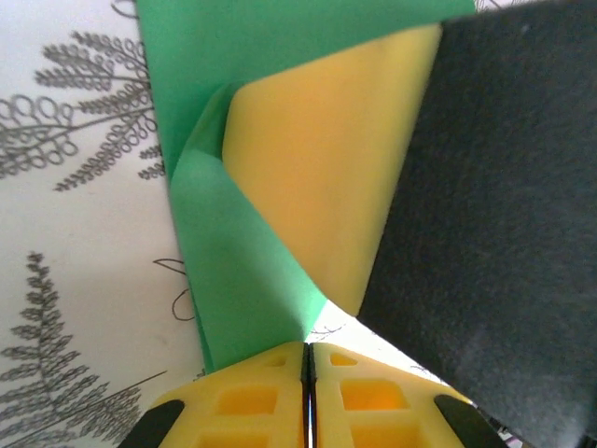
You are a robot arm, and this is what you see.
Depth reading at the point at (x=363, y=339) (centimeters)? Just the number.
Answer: 13.4
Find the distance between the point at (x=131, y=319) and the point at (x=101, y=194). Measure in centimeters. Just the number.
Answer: 2.5
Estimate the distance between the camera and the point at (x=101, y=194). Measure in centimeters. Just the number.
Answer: 5.8
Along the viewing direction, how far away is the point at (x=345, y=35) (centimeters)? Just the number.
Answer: 8.1
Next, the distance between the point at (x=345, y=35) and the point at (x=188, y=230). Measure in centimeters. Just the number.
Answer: 5.5
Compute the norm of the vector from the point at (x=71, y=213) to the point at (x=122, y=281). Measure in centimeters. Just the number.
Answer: 1.6
